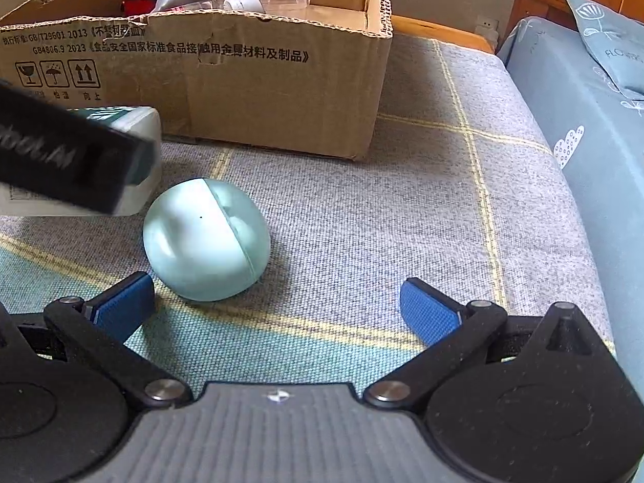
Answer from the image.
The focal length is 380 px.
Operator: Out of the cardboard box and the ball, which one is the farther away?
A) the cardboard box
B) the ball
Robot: A
